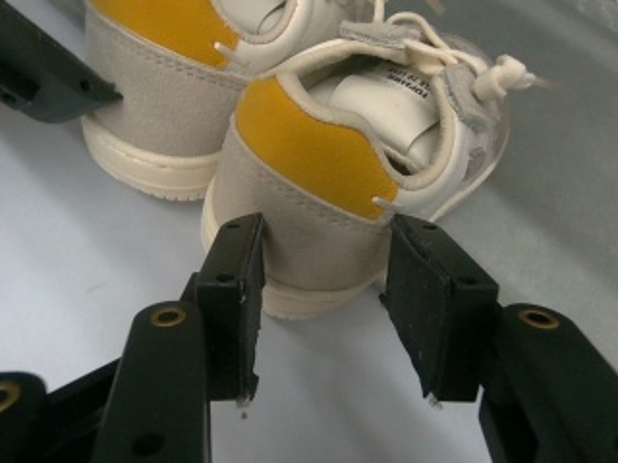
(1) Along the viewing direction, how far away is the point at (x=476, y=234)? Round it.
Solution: 7in
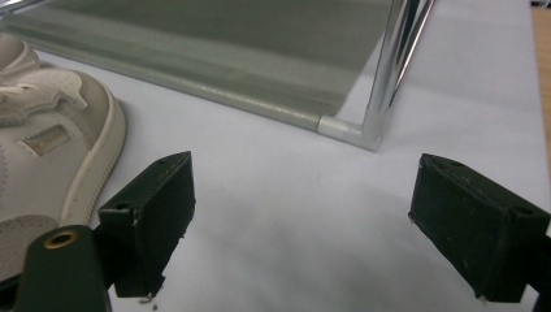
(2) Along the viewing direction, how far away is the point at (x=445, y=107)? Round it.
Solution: 8in
